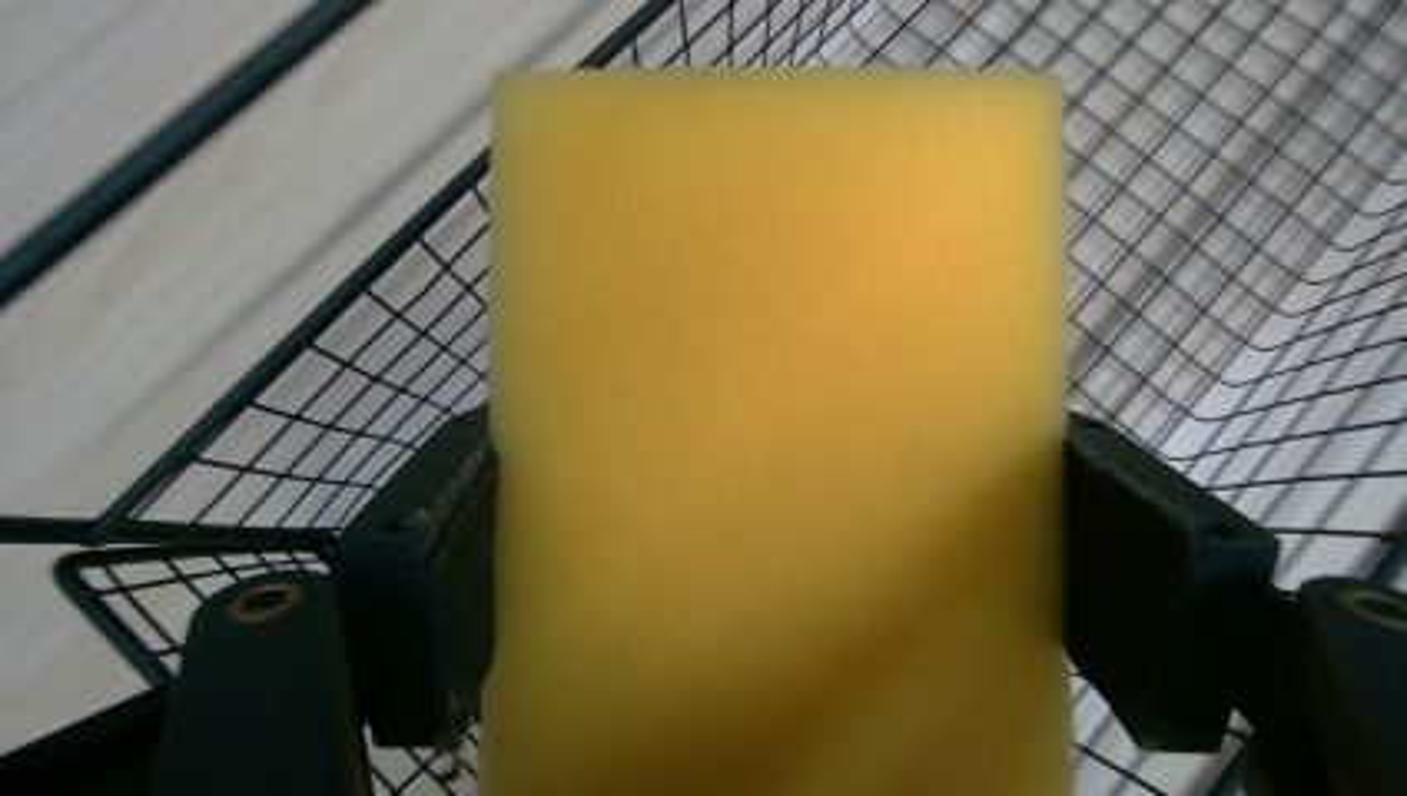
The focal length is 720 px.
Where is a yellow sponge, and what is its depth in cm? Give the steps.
Position in the image: (778, 233)
Edge pixels: (496, 432), (1060, 432)
Size in pixels = 1060 - 496 = 564 px
Physical size: about 6.2 cm
Distance = focal length * physical size / size in pixels = 720 * 6.2 / 564 = 7.9 cm
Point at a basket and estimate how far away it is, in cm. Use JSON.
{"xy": [1239, 107], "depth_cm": 20.4}
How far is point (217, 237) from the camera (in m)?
0.20
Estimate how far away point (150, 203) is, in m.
0.20
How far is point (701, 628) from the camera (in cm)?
7.8
